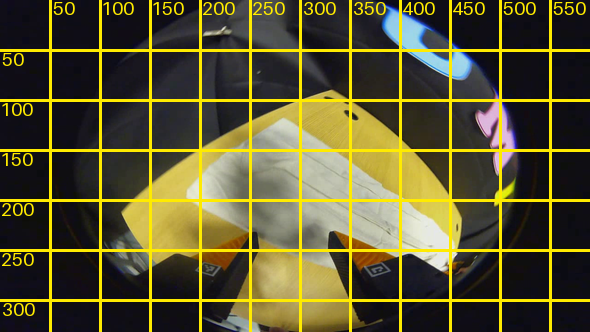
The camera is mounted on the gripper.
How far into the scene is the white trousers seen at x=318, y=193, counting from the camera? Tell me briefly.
About 0.217 m.

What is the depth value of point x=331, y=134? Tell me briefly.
0.329 m.

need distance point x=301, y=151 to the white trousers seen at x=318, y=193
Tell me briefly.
Just about 0.091 m.

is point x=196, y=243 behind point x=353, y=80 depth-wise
no

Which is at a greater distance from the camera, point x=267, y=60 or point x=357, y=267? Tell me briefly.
Looks like point x=267, y=60.

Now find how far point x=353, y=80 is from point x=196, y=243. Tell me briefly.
About 0.653 m apart.

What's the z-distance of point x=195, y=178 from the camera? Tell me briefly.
About 0.175 m.

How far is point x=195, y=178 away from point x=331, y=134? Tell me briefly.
Best guess: 0.294 m.

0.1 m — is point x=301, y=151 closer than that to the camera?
no

